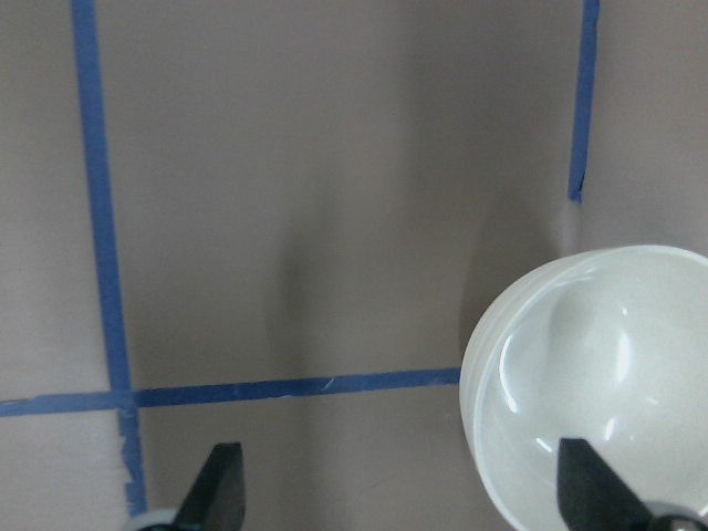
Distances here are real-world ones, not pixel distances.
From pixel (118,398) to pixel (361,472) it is 13.5 cm.
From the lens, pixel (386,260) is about 26.9 cm away.
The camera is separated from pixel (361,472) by 28.9 cm.
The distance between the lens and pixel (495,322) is 23.7 cm.
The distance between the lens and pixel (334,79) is 24.8 cm.
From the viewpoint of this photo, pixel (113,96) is 23.3 cm away.
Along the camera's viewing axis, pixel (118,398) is 25.8 cm out.
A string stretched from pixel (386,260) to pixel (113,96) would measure 15.1 cm.
